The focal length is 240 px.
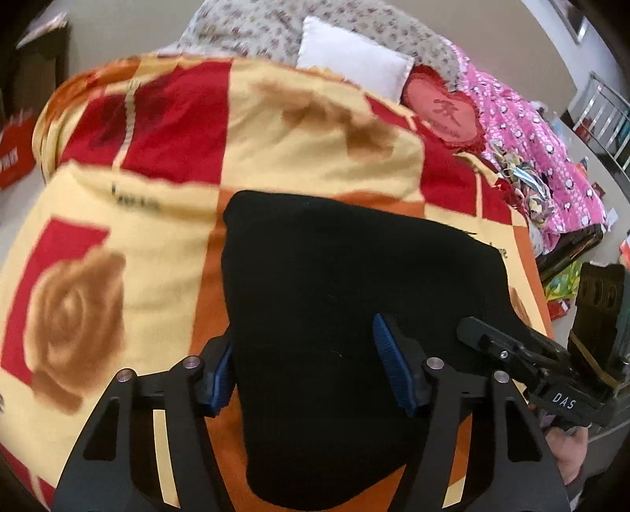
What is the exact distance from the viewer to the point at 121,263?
0.458ft

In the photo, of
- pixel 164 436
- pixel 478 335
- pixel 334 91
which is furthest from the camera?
pixel 334 91

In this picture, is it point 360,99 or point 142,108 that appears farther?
point 360,99

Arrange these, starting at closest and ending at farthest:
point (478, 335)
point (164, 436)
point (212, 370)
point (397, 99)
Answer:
point (212, 370), point (164, 436), point (478, 335), point (397, 99)

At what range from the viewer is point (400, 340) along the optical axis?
0.296 feet

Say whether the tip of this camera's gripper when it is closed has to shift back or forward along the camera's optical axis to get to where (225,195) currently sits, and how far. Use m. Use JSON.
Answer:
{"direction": "forward", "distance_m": 0.072}

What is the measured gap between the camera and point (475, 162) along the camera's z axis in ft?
2.070

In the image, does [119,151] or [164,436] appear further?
[119,151]

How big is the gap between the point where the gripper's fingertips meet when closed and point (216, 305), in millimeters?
67

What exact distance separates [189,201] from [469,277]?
228 mm

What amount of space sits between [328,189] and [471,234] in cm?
23.9

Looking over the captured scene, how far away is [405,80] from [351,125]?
2.276ft

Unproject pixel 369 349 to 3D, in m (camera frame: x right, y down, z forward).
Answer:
(0.029, 0.045, 0.113)

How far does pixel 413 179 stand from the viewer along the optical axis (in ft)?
0.965

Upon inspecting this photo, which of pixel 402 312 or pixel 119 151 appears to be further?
pixel 119 151

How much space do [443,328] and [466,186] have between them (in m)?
0.289

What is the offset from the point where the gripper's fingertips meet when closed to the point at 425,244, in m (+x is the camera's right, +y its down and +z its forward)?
(0.074, -0.043, 0.015)

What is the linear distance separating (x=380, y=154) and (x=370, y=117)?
0.051 metres

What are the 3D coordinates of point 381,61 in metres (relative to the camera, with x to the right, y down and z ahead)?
(0.226, -0.641, 0.575)

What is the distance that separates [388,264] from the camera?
5.29 inches

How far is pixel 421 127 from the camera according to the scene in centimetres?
43.9

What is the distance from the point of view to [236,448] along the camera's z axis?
0.106 meters

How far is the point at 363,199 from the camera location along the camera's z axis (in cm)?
25.5

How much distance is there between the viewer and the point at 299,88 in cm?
30.6

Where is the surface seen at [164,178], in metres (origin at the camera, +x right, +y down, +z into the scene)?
(-0.140, -0.075, 0.191)

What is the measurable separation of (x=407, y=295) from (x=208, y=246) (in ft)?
0.469

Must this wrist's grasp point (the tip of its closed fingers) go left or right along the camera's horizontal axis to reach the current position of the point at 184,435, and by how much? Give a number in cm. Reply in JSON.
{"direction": "left", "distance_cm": 3.3}
